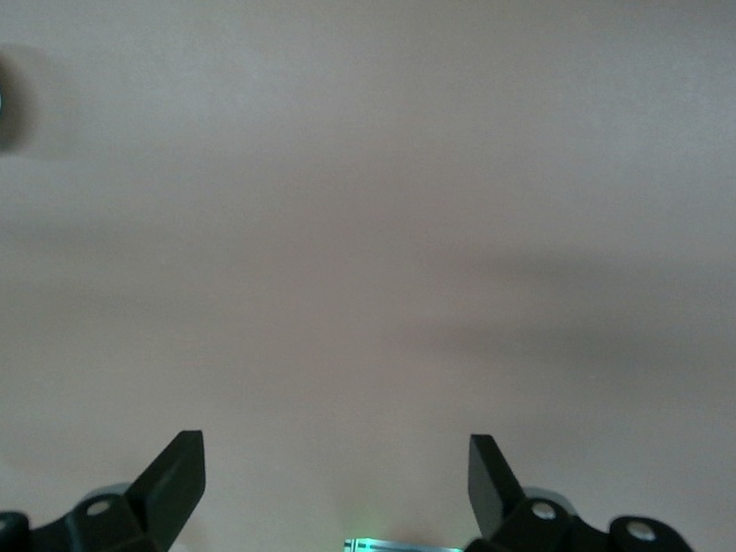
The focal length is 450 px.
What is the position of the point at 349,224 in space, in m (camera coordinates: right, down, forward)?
(-0.022, -0.060, 0.527)

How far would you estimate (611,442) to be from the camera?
0.584m

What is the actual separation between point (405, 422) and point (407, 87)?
0.412 meters

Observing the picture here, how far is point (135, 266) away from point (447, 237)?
382 mm

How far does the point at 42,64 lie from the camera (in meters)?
0.497

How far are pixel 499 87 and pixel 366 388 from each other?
39.0cm

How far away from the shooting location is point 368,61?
479mm

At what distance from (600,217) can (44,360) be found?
724 mm

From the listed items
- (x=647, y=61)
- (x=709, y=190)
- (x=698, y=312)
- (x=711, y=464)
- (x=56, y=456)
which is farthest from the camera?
(x=56, y=456)

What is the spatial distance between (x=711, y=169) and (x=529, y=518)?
547 mm

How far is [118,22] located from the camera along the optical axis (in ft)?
1.582

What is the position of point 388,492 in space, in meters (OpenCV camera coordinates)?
(0.029, 0.302, 0.623)

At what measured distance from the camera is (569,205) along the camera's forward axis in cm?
50.9

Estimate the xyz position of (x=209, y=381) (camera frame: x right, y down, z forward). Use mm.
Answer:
(-209, 140, 592)

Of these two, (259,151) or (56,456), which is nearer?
(259,151)

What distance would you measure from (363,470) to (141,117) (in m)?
0.523

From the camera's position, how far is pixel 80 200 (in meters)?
0.536

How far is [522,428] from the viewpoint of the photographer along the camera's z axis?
1.922 ft

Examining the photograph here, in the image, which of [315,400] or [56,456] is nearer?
[315,400]

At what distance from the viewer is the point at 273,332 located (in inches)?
22.41

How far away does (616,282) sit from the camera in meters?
0.529

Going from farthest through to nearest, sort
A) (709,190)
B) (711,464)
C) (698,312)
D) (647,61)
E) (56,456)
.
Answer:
(56,456)
(711,464)
(698,312)
(709,190)
(647,61)

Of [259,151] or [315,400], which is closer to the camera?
[259,151]
